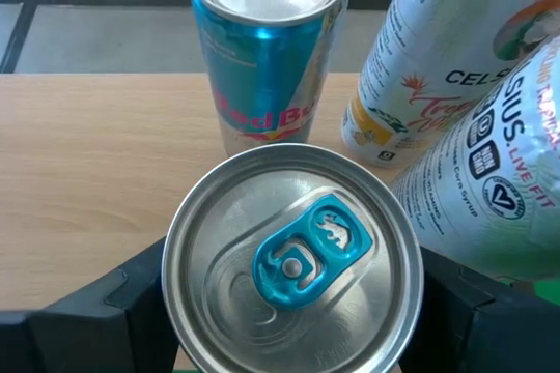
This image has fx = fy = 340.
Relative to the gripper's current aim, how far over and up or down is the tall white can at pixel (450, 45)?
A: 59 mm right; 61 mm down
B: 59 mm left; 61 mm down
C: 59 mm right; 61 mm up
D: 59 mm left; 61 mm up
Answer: C: 59 mm right; 61 mm up
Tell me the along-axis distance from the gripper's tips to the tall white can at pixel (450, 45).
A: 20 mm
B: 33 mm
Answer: B: 33 mm
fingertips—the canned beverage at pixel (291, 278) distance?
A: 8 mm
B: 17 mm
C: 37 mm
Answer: C: 37 mm
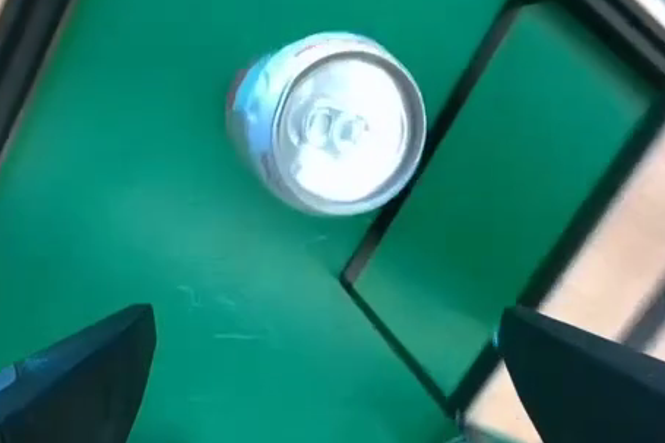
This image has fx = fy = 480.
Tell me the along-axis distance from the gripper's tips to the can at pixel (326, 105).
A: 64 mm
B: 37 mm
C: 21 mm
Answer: A: 64 mm
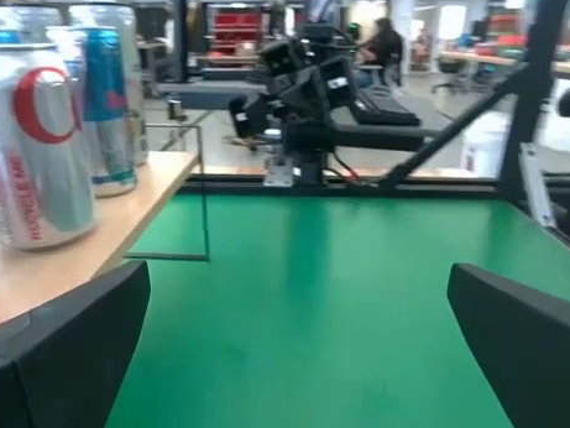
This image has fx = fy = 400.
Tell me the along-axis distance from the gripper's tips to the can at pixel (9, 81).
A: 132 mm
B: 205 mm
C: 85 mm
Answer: A: 132 mm
